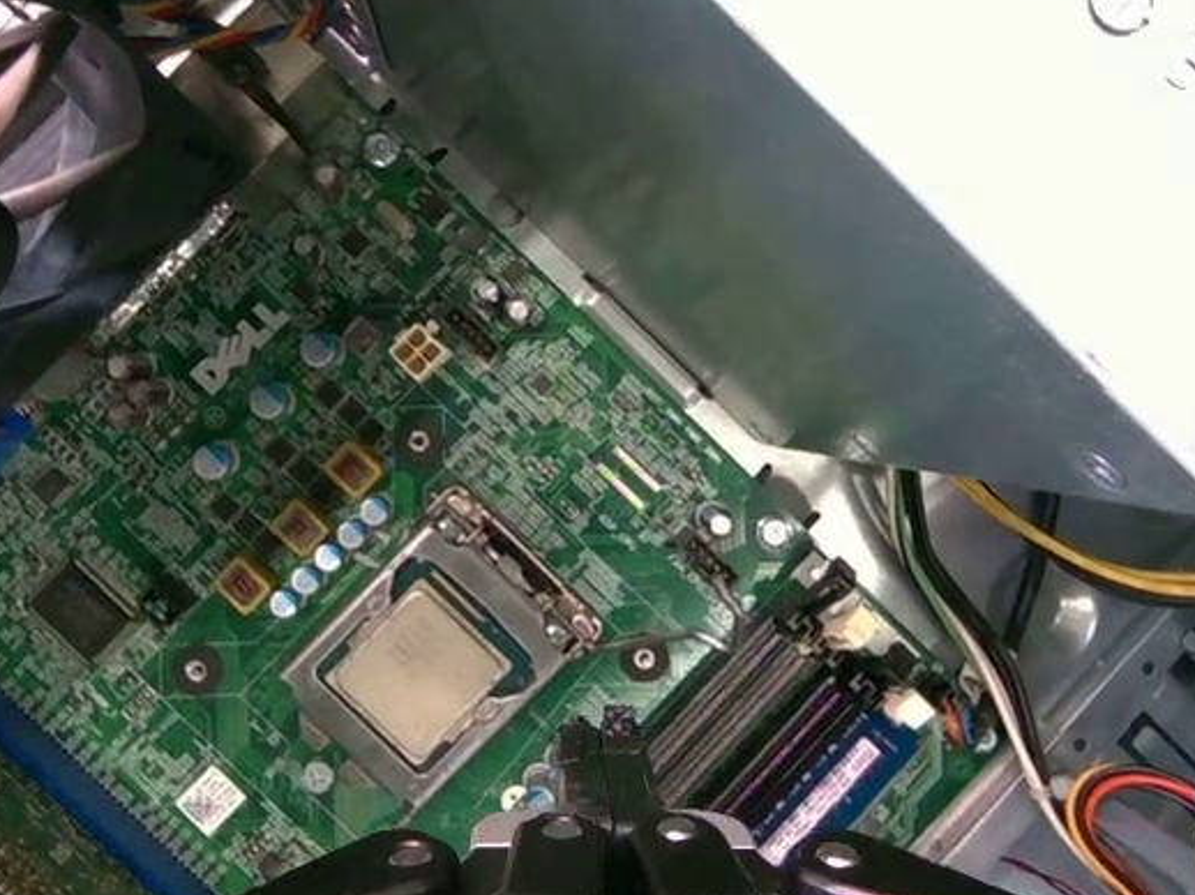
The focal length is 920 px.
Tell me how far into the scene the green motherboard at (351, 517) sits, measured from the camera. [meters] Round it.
0.22
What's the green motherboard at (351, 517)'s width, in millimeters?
160
